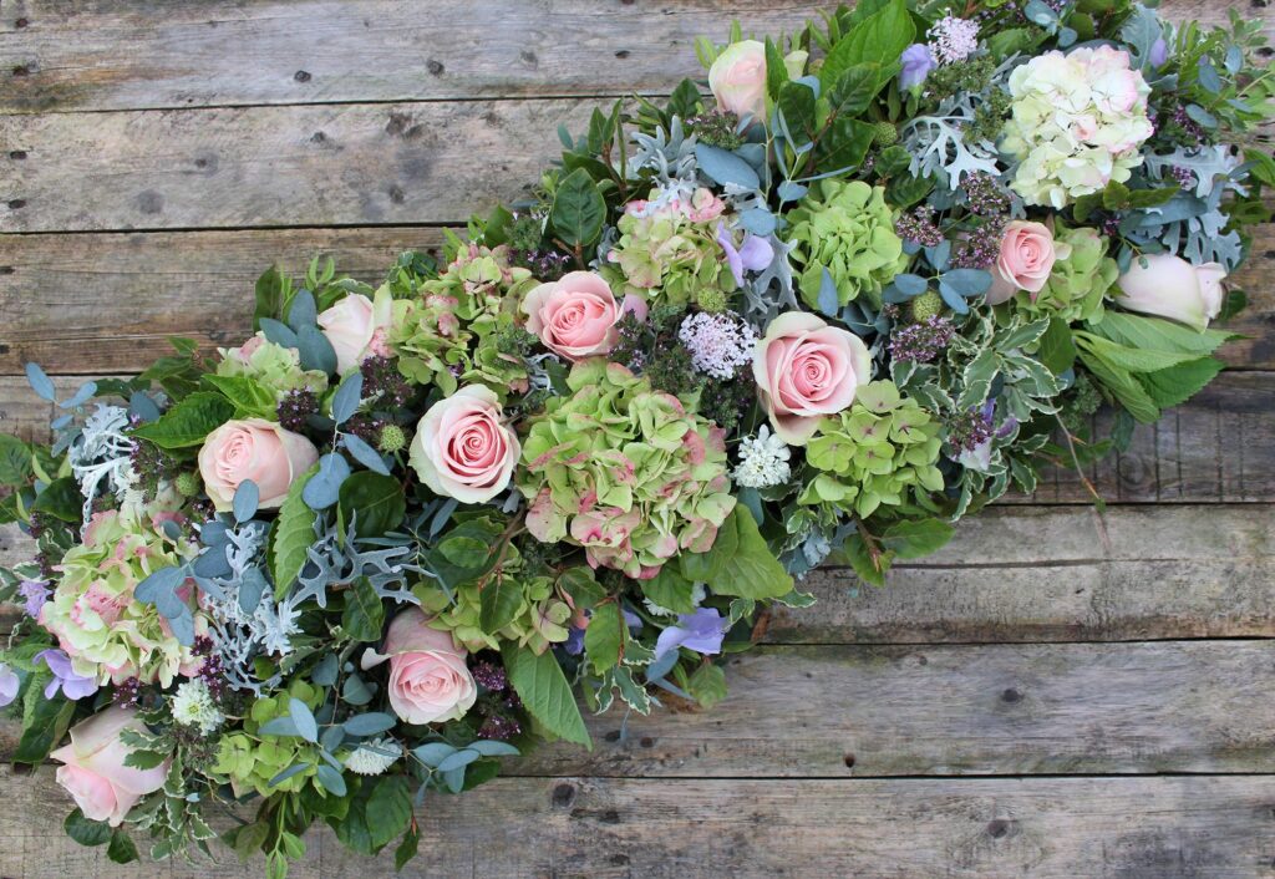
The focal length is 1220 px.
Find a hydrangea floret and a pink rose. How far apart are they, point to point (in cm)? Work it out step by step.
Hydrangea floret: pixel (625, 471), depth: about 68.3 cm
Pink rose: pixel (807, 372), depth: about 70.9 cm
Offset in the image plane: about 11.9 cm
Depth offset = 70.9 - 68.3 = 2.6 cm
Straight-line distance = sqrt(offset in the image plane^2 + depth offset^2) = sqrt(11.9^2 + 2.6^2) = 12.2 cm
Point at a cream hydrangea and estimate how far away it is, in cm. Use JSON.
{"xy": [1075, 123], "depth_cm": 73.2}
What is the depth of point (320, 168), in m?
0.924
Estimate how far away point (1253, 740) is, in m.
0.867
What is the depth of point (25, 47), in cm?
95.1
